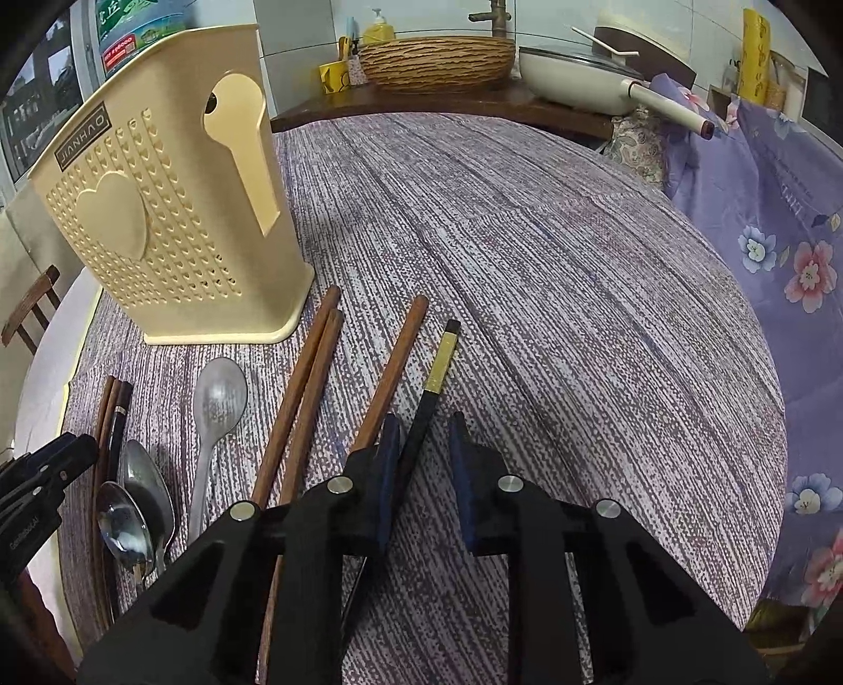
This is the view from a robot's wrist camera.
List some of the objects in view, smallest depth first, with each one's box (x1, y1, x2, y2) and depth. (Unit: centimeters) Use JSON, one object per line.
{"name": "black chopstick", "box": [341, 319, 460, 654], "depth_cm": 9.5}
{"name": "brown wooden chopstick", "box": [258, 309, 344, 682], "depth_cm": 12.0}
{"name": "brown wooden chopstick", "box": [251, 286, 341, 508], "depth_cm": 12.3}
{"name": "metal spoon", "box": [188, 357, 248, 544], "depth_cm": 12.8}
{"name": "brown wooden chopstick", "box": [349, 295, 429, 452], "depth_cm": 12.9}
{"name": "yellow cup", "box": [318, 61, 351, 94], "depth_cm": 70.3}

